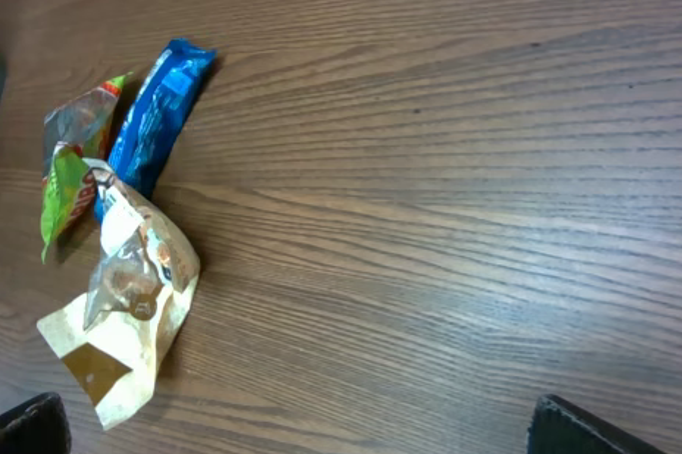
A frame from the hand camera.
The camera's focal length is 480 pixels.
the shiny blue packet distance (gripper tips) (centimeters): 38.9
